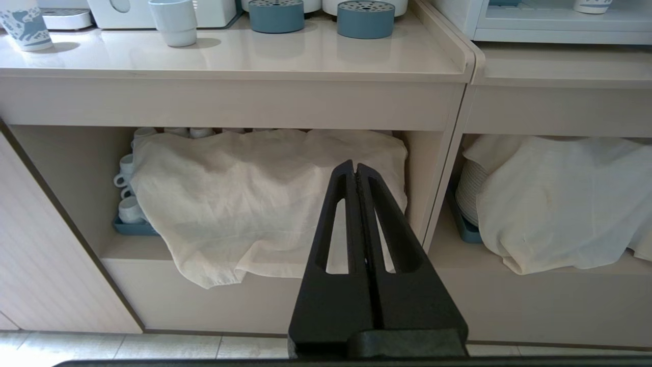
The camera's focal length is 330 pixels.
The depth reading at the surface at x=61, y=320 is 104.9cm.
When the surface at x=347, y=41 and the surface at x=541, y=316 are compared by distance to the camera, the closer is the surface at x=347, y=41.
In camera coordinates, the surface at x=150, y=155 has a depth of 87.5cm.
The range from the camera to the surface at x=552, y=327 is 100.3cm.
